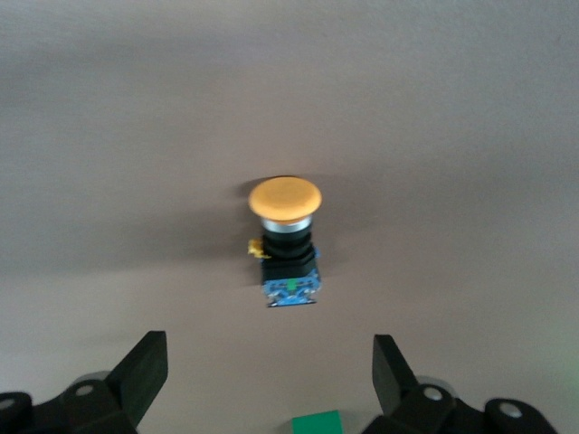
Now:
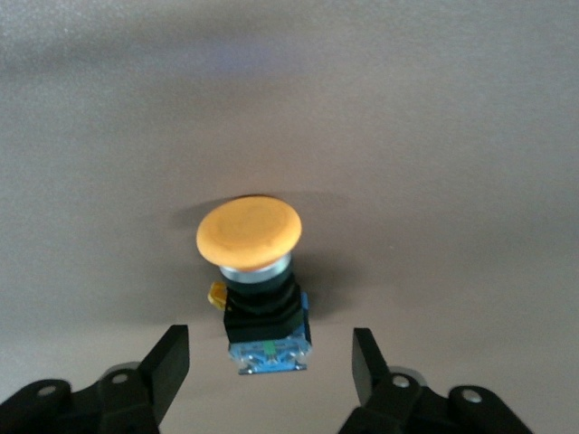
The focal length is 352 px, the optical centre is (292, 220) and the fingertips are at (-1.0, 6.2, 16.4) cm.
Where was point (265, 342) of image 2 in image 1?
[289, 280]
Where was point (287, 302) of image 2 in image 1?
[307, 250]
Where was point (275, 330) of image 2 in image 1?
[297, 270]
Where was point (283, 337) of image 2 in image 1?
[302, 276]
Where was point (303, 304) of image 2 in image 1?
[316, 254]
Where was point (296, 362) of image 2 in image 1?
[308, 297]
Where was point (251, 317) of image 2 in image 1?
[282, 260]
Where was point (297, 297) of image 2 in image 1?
[312, 249]
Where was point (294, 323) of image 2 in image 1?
[310, 266]
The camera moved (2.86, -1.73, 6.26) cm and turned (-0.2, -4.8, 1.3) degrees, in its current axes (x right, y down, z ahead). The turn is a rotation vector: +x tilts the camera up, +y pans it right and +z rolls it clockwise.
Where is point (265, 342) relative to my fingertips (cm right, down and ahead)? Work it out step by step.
In image 1: (289, 280)
Lens distortion: small
Without the rotation = (289, 280) rotated by (0.2, 4.8, -1.3) degrees = (320, 279)
Parallax in y = 279 − 342 = -63 px
Pixels from centre = 279 − 220 = 59 px
Depth = (focal length × move down − pixels from centre × move ahead) ÷ parallax = (352 × (-1.73) − 59 × 6.26) ÷ (-63) = (-608.96 − 369.34) ÷ (-63) = -978.3 ÷ (-63) = 15.5 cm
Right of the camera = (x − centre x) × depth ÷ focal length = (265 − 292) × 15.5 ÷ 352 = -1.2 cm
Down from the camera = (y − centre y) × depth ÷ focal length = (342 − 220) × 15.5 ÷ 352 = 5.4 cm
Offset = (right, down, depth) − fingertips = (-1.2, 5.4, 15.5) − (-1.0, 6.2, 16.4) = (-0.2, -0.8, -0.9) cm
Between the fingers? yes
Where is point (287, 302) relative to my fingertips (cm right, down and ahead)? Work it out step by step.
In image 1: (307, 250)
Lens distortion: small
Without the rotation = (307, 250) rotated by (0.2, 4.8, -1.3) degrees = (337, 248)
Parallax in y = 248 − 302 = -54 px
Pixels from centre = 248 − 220 = 28 px
Depth = (focal length × move down − pixels from centre × move ahead) ÷ parallax = (352 × (-1.73) − 28 × 6.26) ÷ (-54) = (-608.96 − 175.28) ÷ (-54) = -784.24 ÷ (-54) = 14.5 cm
Right of the camera = (x − centre x) × depth ÷ focal length = (287 − 292) × 14.5 ÷ 352 = -0.2 cm
Down from the camera = (y − centre y) × depth ÷ focal length = (302 − 220) × 14.5 ÷ 352 = 3.4 cm
Offset = (right, down, depth) − fingertips = (-0.2, 3.4, 14.5) − (-1.0, 6.2, 16.4) = (0.8, -2.8, -1.9) cm
Between the fingers? no
